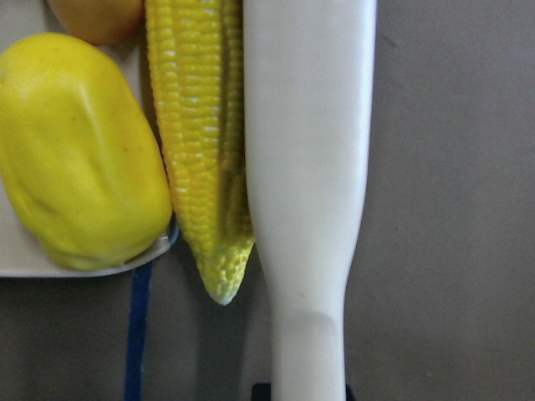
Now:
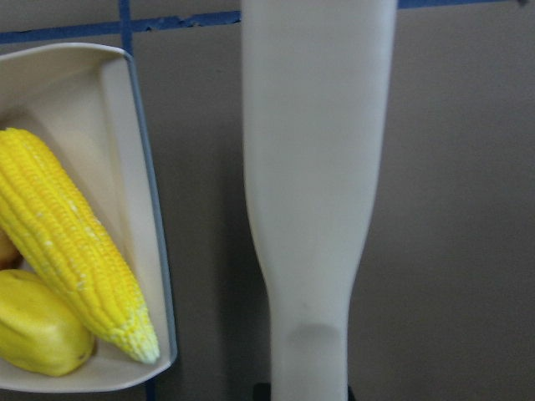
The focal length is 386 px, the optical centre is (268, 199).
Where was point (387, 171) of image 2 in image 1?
out of view
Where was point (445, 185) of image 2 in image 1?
out of view
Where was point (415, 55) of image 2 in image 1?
out of view
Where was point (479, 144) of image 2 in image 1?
out of view
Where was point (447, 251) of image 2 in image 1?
out of view
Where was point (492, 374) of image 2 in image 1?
out of view
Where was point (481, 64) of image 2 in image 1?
out of view
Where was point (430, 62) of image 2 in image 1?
out of view
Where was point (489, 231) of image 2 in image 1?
out of view
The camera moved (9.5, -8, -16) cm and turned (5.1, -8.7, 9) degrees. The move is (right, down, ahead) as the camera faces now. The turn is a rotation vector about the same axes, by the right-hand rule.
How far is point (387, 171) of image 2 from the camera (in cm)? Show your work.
In image 1: out of view, so can't triangulate
Depth ≈ 32.4 cm
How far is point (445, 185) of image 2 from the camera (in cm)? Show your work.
In image 1: out of view, so can't triangulate
Depth ≈ 32.1 cm
